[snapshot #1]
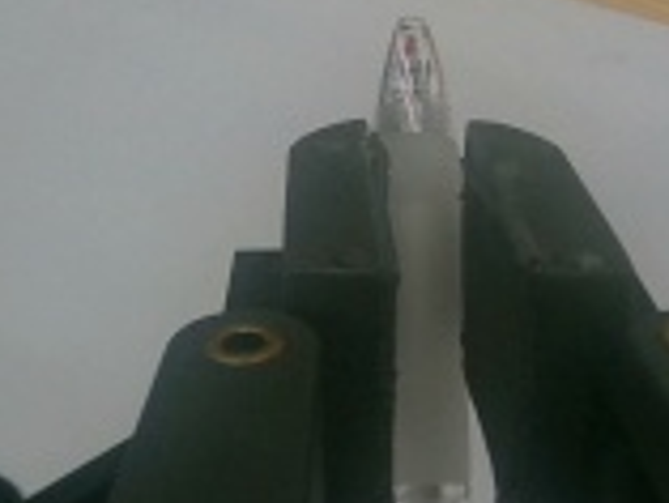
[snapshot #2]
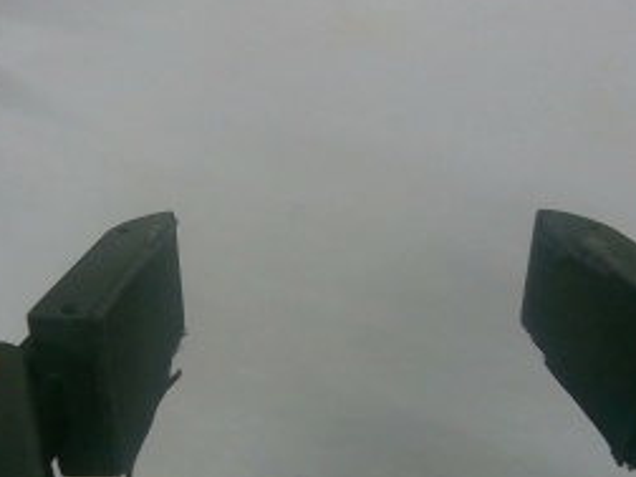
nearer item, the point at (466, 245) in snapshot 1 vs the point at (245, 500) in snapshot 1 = point at (245, 500) in snapshot 1
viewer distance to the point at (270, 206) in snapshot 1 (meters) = 0.292
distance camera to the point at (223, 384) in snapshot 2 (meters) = 0.153
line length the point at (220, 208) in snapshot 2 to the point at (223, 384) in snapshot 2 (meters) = 0.061
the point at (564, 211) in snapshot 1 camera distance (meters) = 0.088
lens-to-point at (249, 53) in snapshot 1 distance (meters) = 0.327
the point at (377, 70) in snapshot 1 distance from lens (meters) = 0.312
